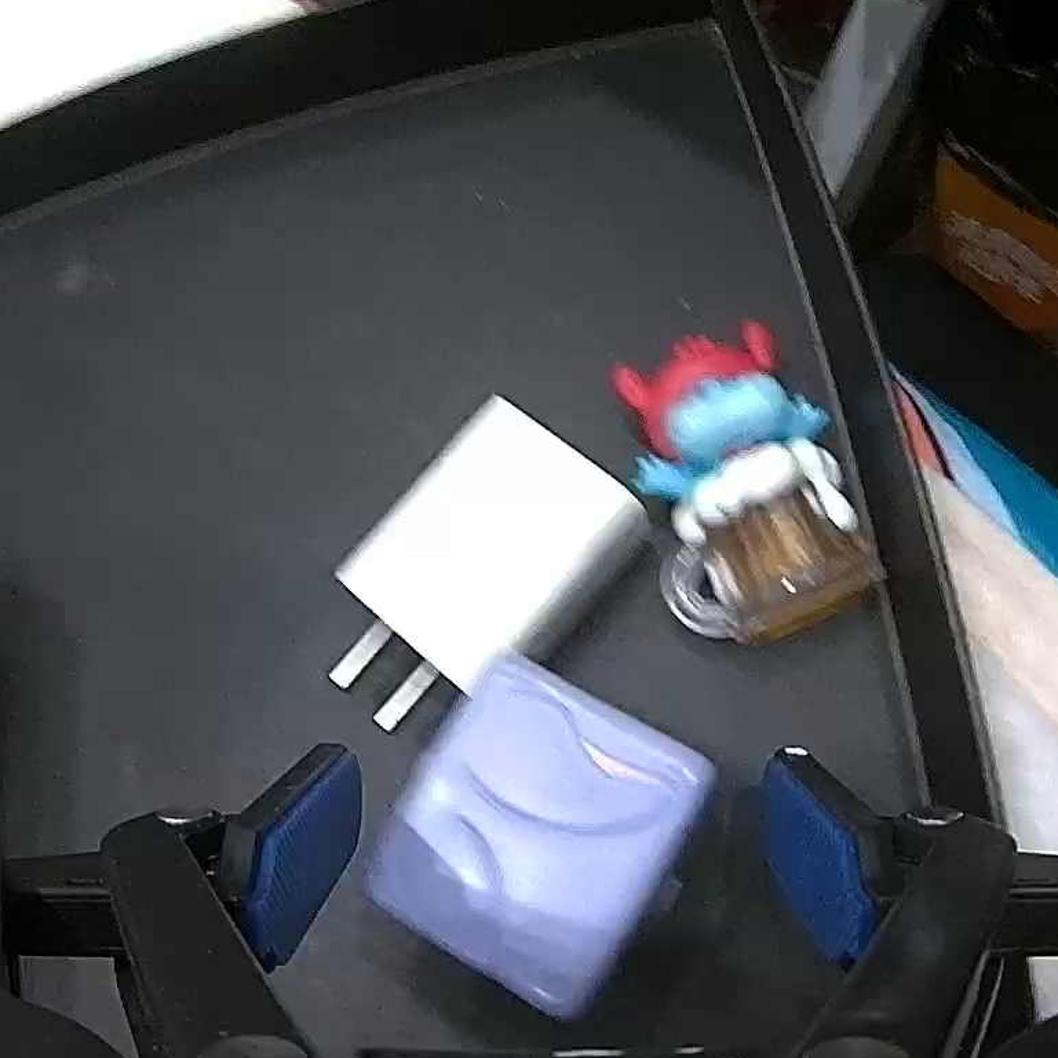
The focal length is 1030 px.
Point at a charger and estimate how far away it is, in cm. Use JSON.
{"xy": [509, 533], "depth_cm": 18.4}
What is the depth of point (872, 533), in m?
0.19
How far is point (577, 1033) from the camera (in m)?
0.17
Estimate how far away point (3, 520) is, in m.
0.23
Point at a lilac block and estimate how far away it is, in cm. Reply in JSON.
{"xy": [531, 838], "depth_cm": 14.1}
